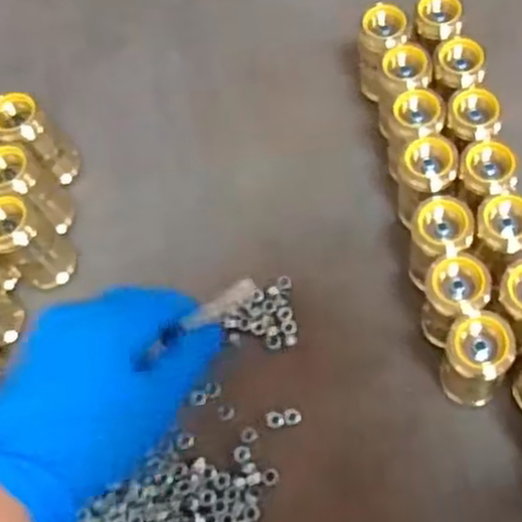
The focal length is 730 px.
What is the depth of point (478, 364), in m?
0.341
